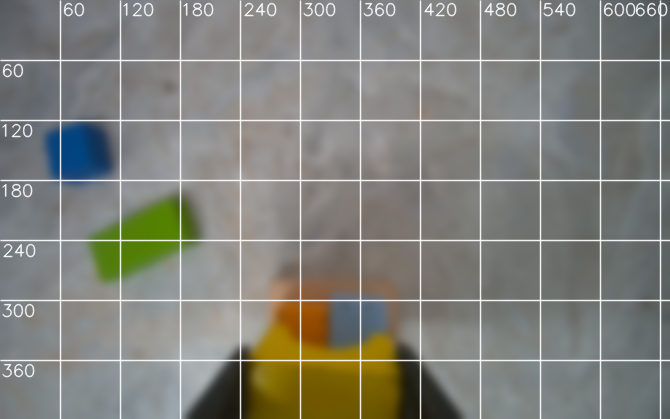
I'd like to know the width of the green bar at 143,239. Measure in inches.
1.2 inches

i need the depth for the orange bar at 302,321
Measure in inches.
4.9 inches

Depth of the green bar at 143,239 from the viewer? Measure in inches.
5.8 inches

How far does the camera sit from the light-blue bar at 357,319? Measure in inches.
4.7 inches

